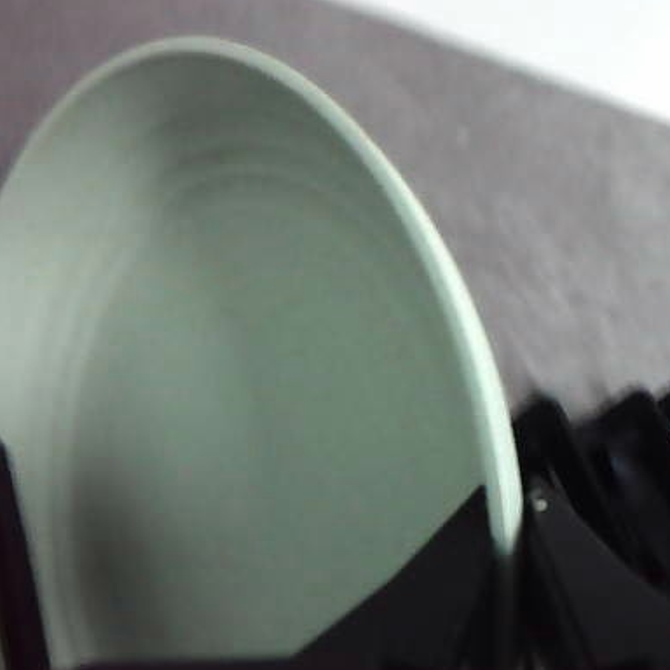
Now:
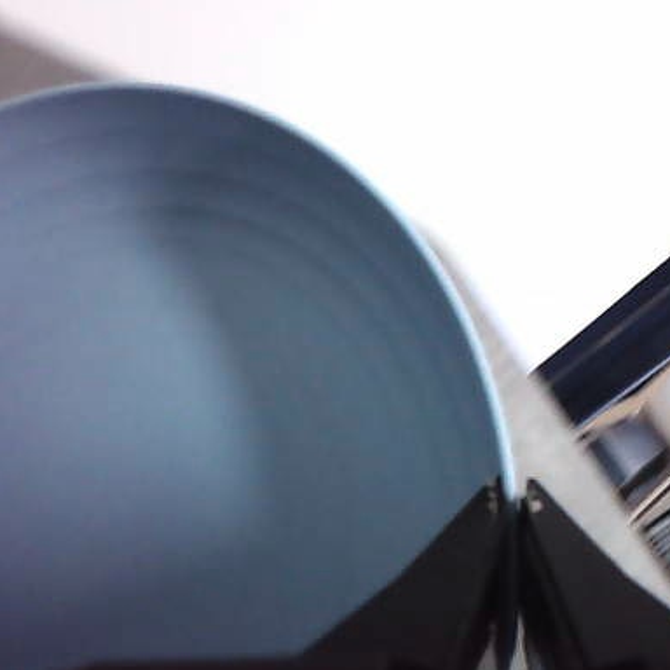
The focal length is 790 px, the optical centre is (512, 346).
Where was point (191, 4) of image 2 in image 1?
out of view
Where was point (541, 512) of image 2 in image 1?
on the gripper
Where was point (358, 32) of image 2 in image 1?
out of view
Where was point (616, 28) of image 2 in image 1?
out of view
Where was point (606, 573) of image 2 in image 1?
on the gripper
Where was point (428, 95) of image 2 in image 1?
out of view
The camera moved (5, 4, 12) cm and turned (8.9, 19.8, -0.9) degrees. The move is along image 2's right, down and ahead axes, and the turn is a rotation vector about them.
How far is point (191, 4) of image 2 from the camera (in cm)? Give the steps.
Match in image 1: out of view, so can't triangulate
Depth by eye ≈ 59.6 cm
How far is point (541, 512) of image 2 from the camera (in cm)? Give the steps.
Match in image 1: it moves with the camera, so can't triangulate
Depth by eye ≈ 11.5 cm
